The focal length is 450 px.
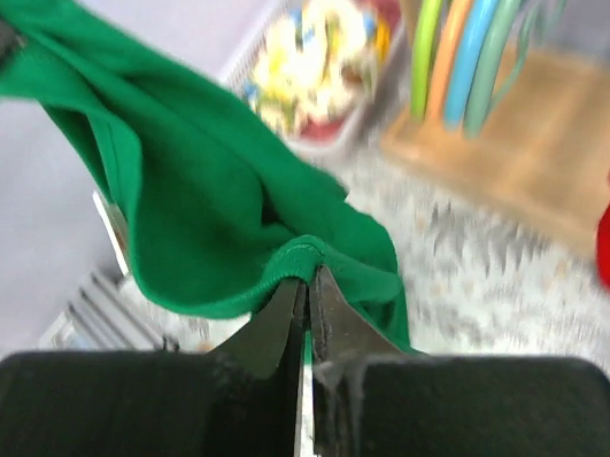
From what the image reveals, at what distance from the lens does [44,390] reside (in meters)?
0.034

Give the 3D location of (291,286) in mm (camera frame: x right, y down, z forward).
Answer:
(-4, 16, 122)

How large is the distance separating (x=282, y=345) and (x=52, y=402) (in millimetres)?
53

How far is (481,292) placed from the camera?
564 millimetres

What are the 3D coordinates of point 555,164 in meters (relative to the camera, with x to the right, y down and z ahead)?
(0.338, -0.086, 0.596)

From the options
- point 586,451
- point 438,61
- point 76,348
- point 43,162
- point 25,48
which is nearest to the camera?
point 586,451

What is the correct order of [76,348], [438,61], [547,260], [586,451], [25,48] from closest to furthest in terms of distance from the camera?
[586,451], [25,48], [438,61], [547,260], [76,348]

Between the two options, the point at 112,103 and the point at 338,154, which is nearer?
the point at 112,103

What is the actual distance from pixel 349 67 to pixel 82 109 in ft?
1.588

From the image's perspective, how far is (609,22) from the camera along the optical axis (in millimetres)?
628

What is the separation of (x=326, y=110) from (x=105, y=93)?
530 millimetres

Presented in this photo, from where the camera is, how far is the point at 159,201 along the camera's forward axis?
0.183 metres

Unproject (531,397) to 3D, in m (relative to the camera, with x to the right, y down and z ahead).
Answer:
(0.017, 0.012, 0.033)

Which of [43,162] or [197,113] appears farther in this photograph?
[43,162]

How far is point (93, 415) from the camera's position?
0.107 feet

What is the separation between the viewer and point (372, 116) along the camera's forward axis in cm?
70.8

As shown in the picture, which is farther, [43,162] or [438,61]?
[43,162]

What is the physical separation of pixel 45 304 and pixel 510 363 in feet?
2.780

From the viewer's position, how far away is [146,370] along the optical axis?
3.5 centimetres

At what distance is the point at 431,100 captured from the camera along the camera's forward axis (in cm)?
25.3

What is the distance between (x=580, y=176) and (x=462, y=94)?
441 millimetres

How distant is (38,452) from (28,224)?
73.6 cm

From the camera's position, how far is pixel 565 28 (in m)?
0.681
